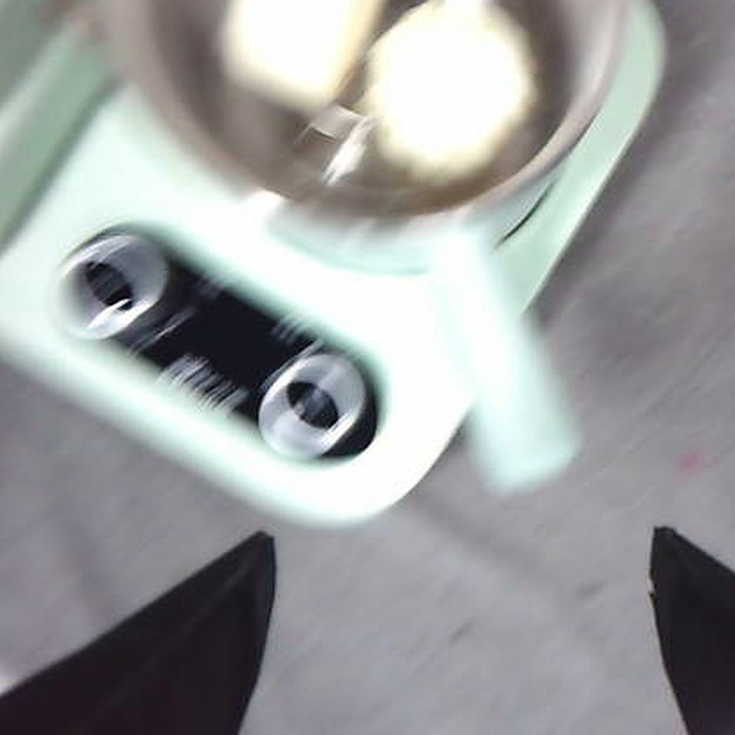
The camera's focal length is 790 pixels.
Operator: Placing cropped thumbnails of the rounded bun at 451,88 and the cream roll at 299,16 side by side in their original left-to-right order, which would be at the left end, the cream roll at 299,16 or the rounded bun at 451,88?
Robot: The cream roll
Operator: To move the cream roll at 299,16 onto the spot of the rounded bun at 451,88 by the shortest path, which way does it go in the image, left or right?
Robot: Right
